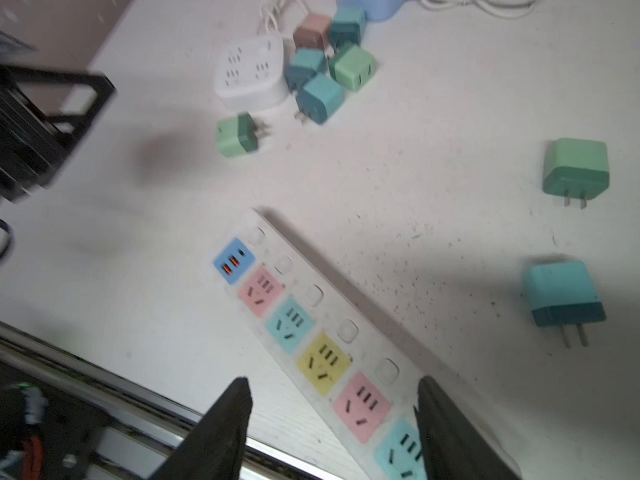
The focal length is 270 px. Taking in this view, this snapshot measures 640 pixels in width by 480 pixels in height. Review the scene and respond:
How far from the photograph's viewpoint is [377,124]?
32.0 centimetres

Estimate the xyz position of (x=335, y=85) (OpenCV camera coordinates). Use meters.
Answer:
(0.019, -0.175, 0.322)

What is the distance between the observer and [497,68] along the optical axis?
30.4cm

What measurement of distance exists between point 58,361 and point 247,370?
0.235 meters

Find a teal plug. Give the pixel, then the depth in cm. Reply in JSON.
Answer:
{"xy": [563, 291], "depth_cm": 20.1}

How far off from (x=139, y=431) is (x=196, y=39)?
527 millimetres

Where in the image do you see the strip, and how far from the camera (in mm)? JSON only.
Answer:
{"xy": [309, 328], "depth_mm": 236}

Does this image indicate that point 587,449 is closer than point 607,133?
Yes

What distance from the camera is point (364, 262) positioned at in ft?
0.893

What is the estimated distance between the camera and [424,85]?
1.055 feet

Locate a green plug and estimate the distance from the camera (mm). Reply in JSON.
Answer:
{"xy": [577, 166], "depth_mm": 225}

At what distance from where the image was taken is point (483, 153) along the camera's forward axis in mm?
277

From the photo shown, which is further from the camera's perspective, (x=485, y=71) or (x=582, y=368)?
(x=485, y=71)

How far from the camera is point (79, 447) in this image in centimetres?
27.7

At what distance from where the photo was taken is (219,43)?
17.41 inches

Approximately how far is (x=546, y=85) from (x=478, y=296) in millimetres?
241

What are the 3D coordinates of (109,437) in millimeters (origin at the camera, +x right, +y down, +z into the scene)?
(-208, 184, 283)

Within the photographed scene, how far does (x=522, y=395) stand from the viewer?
0.208 metres

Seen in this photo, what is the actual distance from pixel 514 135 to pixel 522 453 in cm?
27.3

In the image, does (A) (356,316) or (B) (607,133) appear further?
(B) (607,133)
